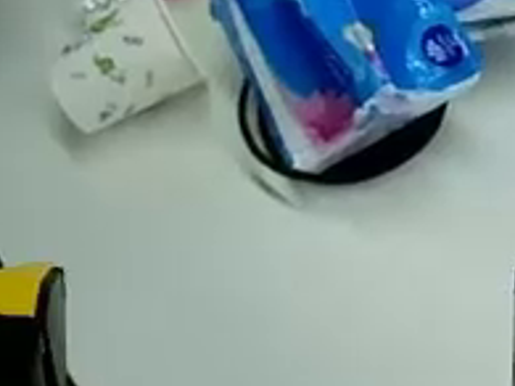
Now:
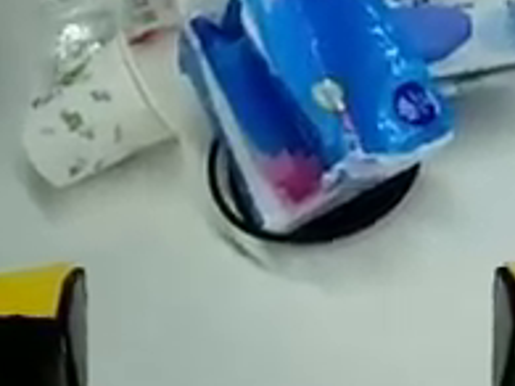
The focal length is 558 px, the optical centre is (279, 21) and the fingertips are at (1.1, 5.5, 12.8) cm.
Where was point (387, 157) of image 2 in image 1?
[416, 94]
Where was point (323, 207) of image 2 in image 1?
[353, 146]
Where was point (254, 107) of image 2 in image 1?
[285, 49]
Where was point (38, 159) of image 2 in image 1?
[68, 105]
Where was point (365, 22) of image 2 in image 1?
out of view
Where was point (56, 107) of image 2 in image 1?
[87, 52]
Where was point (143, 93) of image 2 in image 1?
[176, 38]
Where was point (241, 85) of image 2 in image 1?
[272, 29]
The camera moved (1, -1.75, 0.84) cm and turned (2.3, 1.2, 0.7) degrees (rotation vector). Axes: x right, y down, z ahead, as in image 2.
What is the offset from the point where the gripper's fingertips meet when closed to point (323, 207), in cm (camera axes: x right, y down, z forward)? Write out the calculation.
In image 1: (353, 146)
Lens distortion: too large to triangulate
Estimated depth ≈ 24.7 cm
Right of the camera ≈ 2.0 cm
Down from the camera ≈ 8.6 cm
Offset = (right, down, depth) - fingertips = (2.0, 8.6, 24.7) - (1.1, 5.5, 12.8) = (0.9, 3.1, 11.9) cm
Would closing now pinch that exact spot? no
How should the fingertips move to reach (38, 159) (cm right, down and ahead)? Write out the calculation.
In image 1: (68, 105)
Lens distortion: too large to triangulate
Estimated depth ≈ 28.7 cm
Right of the camera ≈ -13.6 cm
Down from the camera ≈ 7.8 cm
Offset = (right, down, depth) - fingertips = (-13.6, 7.8, 28.7) - (1.1, 5.5, 12.8) = (-14.7, 2.3, 15.9) cm
Would closing now pinch that exact spot? no
